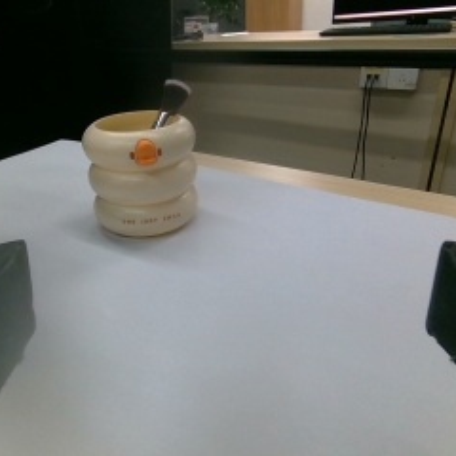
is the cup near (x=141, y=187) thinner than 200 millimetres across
yes
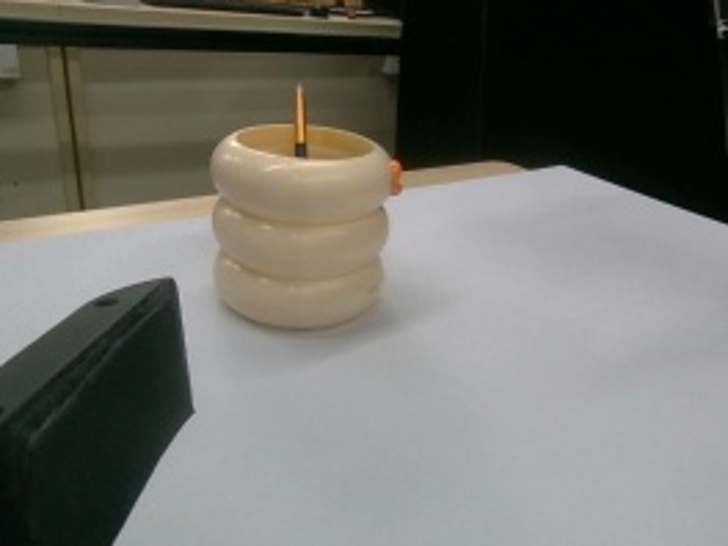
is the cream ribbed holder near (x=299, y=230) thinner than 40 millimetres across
no
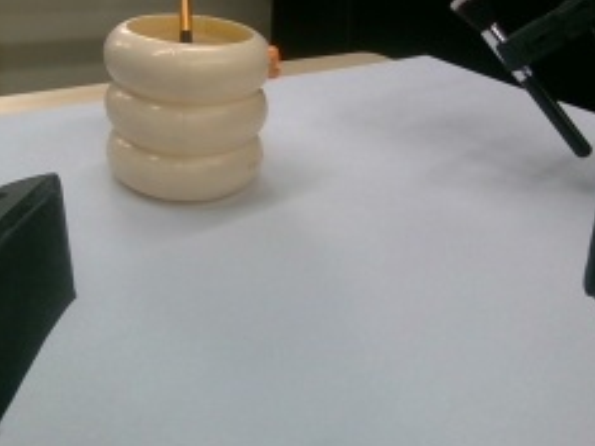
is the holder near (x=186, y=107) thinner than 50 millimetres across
no
